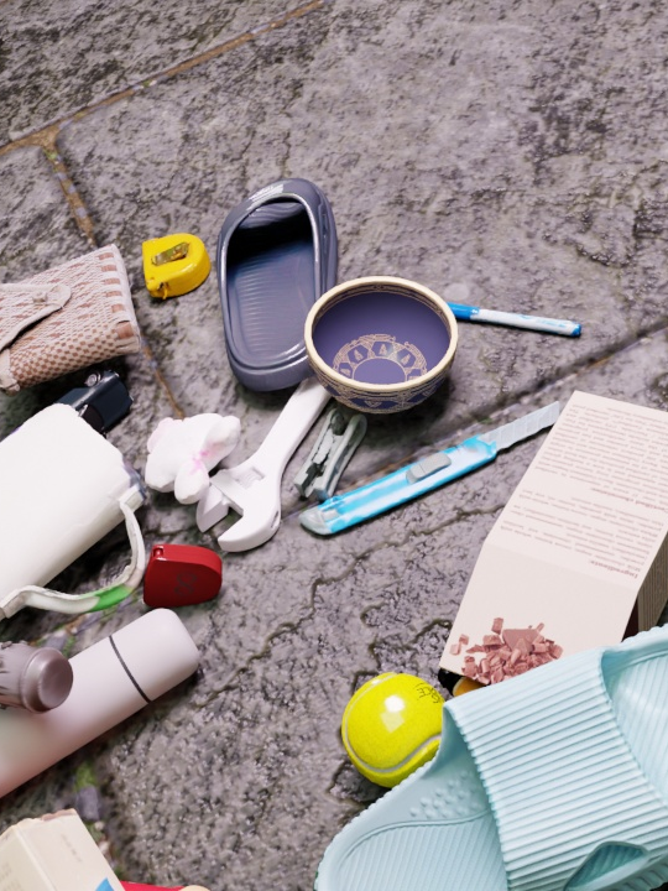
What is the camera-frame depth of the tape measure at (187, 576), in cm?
78.7
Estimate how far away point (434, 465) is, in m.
0.81
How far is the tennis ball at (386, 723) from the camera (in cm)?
66.3
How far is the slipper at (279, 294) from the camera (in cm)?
95.1
